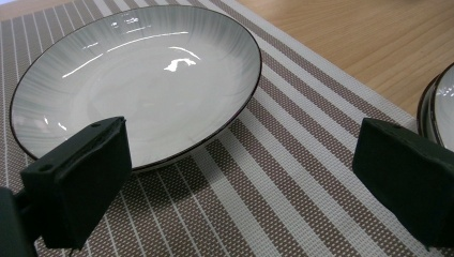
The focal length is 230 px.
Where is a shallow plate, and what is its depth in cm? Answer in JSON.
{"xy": [157, 66], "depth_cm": 21.3}
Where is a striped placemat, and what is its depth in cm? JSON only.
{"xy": [266, 196], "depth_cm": 14.0}
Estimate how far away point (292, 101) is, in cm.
18.4
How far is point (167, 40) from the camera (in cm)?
22.6
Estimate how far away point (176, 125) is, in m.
0.175
